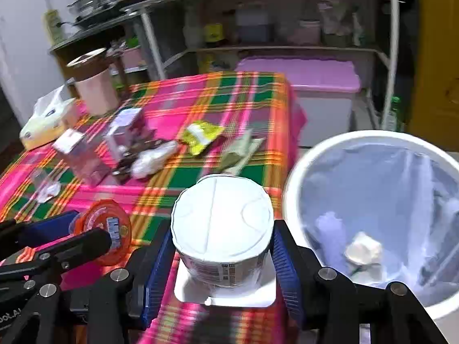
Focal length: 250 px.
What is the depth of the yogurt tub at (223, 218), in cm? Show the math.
True size ≈ 4.4 cm
Opposite edges: (171, 221), (270, 239)
Size in the image = √((270 − 171)² + (239 − 221)²) = 101 px
Depth = focal length × true size ÷ size in the image = 250 × 4.4 ÷ 101 = 10.9 cm
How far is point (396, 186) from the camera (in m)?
0.281
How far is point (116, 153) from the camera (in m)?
0.324
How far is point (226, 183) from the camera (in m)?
0.121
